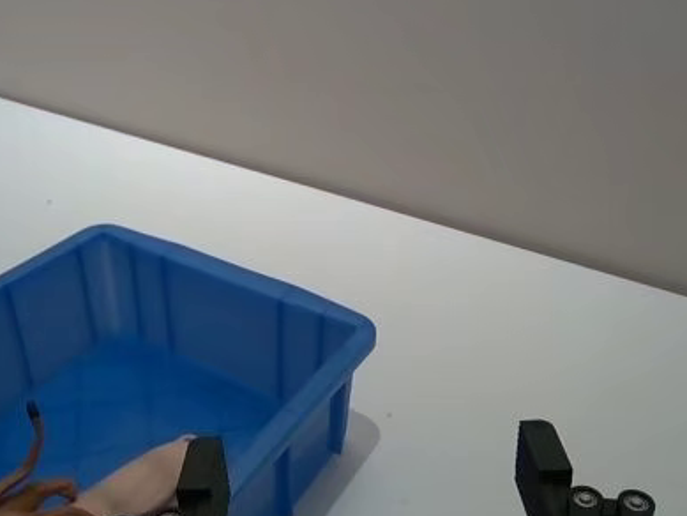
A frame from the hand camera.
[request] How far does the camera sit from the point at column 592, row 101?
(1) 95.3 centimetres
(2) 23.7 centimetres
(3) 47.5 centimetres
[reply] (3) 47.5 centimetres
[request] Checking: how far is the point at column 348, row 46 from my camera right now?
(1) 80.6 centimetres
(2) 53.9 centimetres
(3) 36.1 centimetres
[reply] (2) 53.9 centimetres
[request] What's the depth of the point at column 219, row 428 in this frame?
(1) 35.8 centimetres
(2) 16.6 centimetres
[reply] (1) 35.8 centimetres
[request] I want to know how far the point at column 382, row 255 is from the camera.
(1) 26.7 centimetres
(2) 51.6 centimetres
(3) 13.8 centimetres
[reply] (2) 51.6 centimetres
